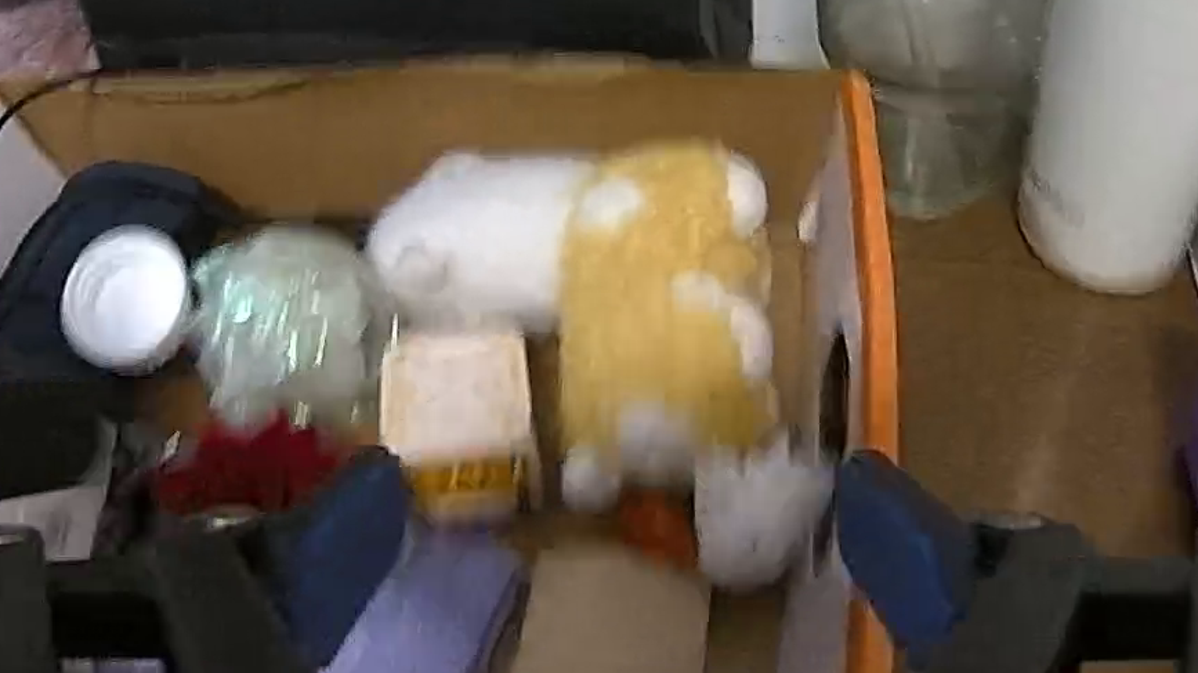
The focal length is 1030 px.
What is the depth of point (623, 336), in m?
0.256
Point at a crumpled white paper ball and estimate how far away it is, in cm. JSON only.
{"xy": [749, 509], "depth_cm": 23.2}
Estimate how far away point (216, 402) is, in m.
0.271
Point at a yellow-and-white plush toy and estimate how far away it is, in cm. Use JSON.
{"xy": [647, 277], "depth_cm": 26.3}
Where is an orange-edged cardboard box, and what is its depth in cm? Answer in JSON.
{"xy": [864, 277], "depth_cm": 23.6}
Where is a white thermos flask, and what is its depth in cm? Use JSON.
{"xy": [1161, 2], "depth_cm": 25.1}
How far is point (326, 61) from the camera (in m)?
0.348
